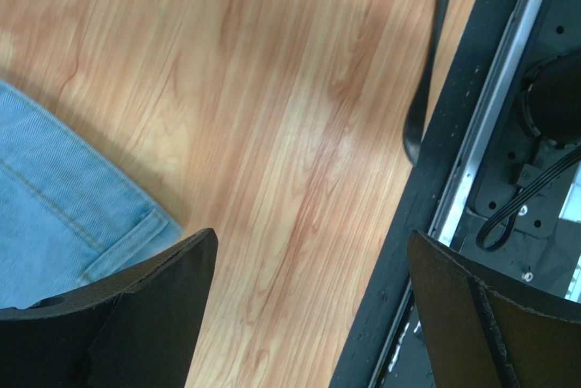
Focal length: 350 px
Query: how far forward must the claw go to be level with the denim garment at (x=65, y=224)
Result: About 1.4 inches
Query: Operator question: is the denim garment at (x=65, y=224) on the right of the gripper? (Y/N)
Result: N
